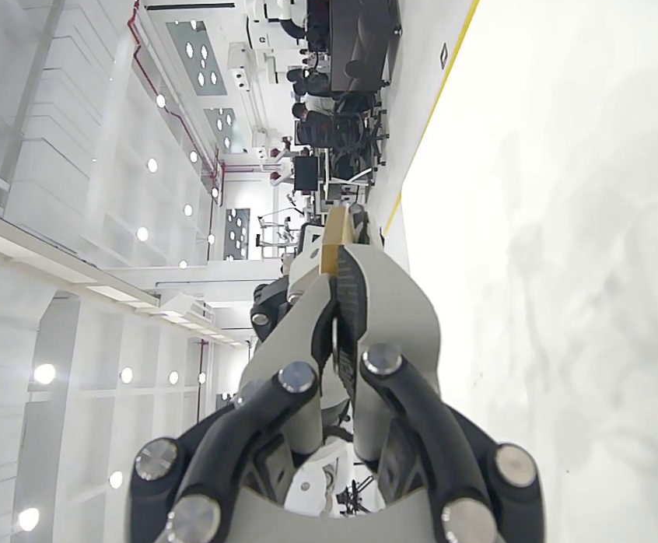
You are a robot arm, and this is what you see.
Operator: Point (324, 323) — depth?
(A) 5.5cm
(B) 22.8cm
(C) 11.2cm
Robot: C
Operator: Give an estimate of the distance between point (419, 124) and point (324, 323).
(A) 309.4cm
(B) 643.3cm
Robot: A
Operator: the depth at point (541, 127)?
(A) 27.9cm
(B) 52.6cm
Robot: A
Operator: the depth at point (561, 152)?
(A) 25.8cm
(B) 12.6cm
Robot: A
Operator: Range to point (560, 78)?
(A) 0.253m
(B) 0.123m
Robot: A
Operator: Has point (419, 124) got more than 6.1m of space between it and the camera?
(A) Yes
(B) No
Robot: B
